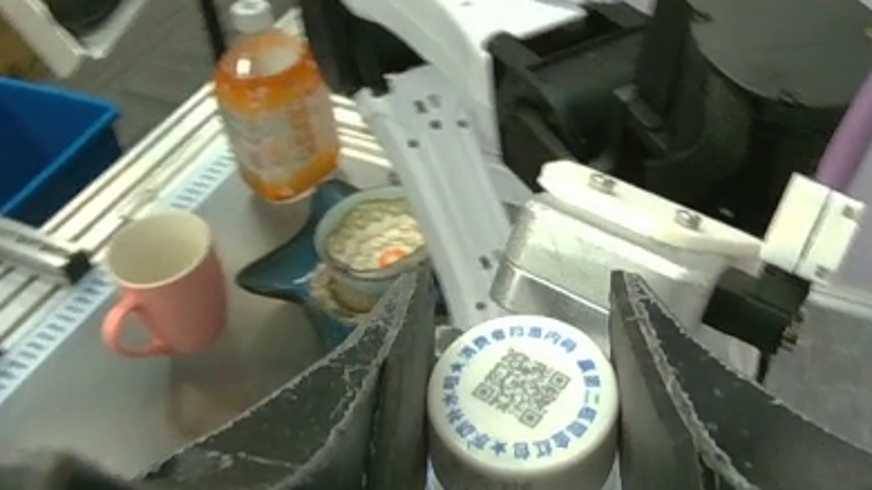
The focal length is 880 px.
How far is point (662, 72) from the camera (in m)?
0.265
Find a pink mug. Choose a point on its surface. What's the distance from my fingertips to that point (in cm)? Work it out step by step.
Where the fingertips would meet: at (525, 299), depth ≈ 14.9 cm
Pink mug: at (166, 269), depth ≈ 72.1 cm
Ahead = object depth - fingertip depth = 72.1 - 14.9 = 57.2 cm
Right of the fingertips ≈ -30.5 cm
Down from the fingertips ≈ 5.6 cm
Straight-line distance = sqrt(ahead^2 + right^2 + down^2) = sqrt(57.2^2 + (-30.5)^2 + 5.6^2) = 65.1 cm
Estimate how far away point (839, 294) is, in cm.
79.9
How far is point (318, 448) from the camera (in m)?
0.074
